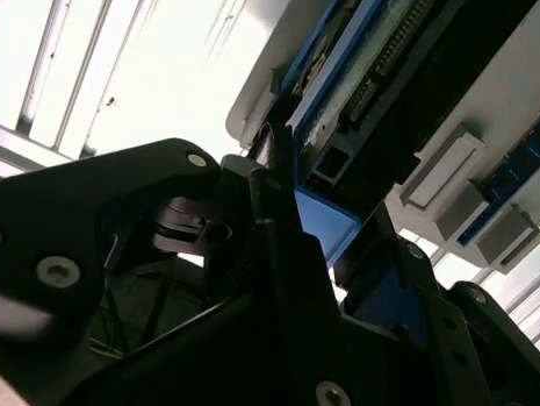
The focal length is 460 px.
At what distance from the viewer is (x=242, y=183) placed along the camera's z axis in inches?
4.54

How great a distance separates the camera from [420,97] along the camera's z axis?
105 mm

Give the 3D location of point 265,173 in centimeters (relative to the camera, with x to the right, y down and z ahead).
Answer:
(-0.1, -0.7, 11.6)

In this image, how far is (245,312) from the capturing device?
8.1 centimetres

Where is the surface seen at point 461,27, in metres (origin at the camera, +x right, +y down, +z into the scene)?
(0.041, -0.038, 0.097)

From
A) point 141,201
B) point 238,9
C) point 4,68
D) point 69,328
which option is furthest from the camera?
point 4,68

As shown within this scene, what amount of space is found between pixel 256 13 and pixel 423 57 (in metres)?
0.165

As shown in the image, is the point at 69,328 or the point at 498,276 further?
the point at 498,276

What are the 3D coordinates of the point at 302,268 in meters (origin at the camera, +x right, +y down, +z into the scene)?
(0.006, 0.012, 0.086)

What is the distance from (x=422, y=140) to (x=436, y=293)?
3.7 cm

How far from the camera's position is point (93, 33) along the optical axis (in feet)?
0.839

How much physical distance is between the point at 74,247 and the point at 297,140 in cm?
8.4

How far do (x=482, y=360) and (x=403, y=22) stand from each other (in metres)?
0.079

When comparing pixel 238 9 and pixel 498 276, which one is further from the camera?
pixel 498 276

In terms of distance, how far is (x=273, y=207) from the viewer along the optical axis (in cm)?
10.4

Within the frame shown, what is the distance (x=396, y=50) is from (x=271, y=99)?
14.5 cm

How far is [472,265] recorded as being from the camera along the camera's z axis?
32.6 centimetres

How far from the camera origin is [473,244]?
30.6cm

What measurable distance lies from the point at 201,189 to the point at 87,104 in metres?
0.204

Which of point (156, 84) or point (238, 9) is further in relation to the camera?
point (156, 84)

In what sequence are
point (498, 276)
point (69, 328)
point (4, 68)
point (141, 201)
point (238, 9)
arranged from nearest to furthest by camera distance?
point (69, 328) → point (141, 201) → point (238, 9) → point (4, 68) → point (498, 276)

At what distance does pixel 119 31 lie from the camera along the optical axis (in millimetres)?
255

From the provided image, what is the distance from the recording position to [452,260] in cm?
32.4
